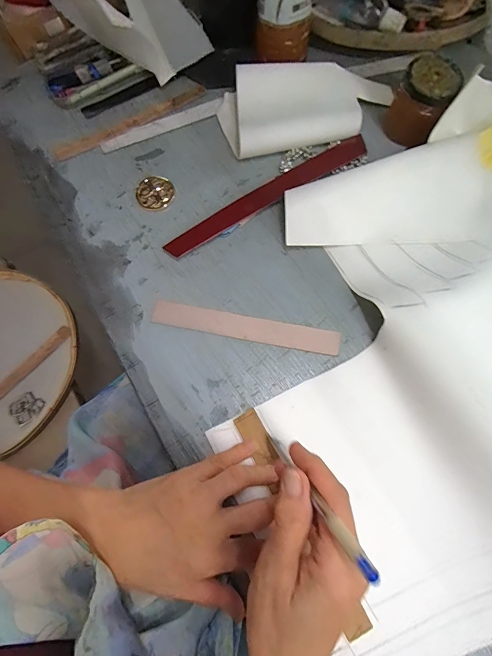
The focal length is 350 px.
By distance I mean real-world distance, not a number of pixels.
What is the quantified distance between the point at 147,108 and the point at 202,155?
10.9cm

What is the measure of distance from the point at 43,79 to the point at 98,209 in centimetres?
22.2

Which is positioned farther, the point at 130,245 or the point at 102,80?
the point at 102,80

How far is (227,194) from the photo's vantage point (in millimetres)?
408

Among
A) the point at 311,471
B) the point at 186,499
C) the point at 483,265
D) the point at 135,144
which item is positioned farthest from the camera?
the point at 135,144

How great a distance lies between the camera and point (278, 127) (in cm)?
41.1

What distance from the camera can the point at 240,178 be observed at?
411 millimetres

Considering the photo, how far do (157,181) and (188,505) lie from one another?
34.8cm

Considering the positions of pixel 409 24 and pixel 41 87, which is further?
pixel 41 87

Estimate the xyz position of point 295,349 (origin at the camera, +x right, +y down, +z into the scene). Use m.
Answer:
(0.050, 0.022, 0.349)

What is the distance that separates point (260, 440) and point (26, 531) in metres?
0.184

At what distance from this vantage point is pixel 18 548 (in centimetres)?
21.6

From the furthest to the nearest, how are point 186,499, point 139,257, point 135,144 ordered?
point 135,144, point 139,257, point 186,499

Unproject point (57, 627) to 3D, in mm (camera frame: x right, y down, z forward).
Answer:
(-112, 177, 205)

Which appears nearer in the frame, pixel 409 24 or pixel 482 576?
pixel 482 576

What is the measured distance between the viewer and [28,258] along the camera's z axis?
1323 millimetres

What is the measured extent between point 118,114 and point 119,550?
491mm

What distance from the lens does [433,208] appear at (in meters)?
0.366

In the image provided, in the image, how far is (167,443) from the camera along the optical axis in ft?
1.084

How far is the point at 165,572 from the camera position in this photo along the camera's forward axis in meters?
0.256

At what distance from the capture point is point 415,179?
14.52 inches

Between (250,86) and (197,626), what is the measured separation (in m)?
0.567

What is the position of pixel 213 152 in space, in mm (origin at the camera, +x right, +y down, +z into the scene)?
(-40, -213, 421)
